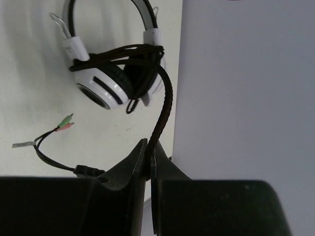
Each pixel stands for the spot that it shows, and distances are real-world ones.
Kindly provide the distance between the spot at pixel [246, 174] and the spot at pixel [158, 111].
Estimated: 33.1 cm.
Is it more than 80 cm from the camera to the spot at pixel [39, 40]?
No
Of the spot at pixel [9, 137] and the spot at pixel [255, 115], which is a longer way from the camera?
That would be the spot at pixel [255, 115].
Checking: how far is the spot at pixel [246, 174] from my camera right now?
It's 60.1 cm away.
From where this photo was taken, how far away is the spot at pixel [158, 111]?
About 62.2 cm.
